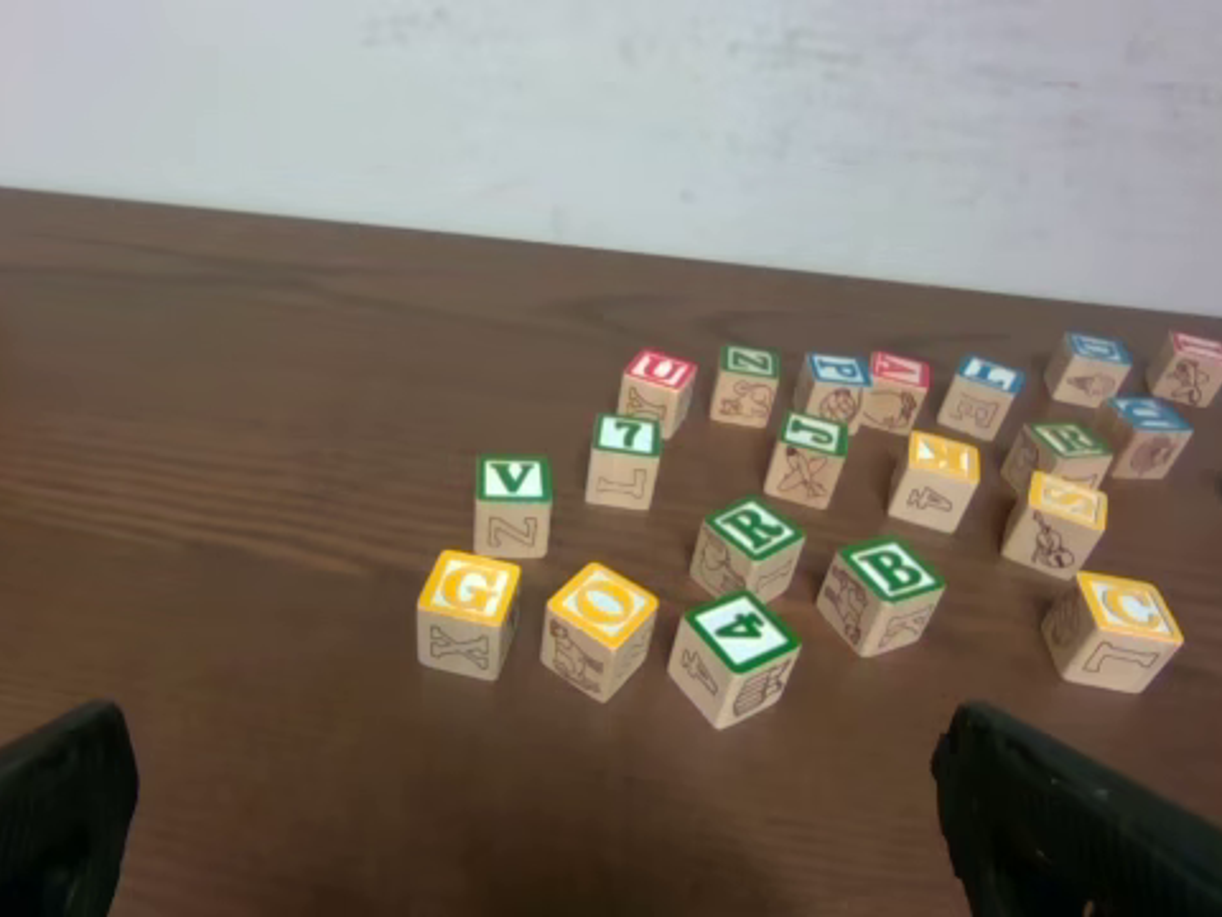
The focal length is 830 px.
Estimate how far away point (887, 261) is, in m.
0.590
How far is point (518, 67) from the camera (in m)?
0.542
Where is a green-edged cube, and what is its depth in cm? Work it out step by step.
Pixel: (734, 653)
Edges: (689, 615), (776, 701)
Size in pixels = sqrt((776 - 689)**2 + (701 - 615)**2) = 122 px
Physical size ~ 4.3 cm
Distance = focal length * physical size / size in pixels = 830 * 4.3 / 122 = 29.3 cm
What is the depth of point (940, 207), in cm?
56.4
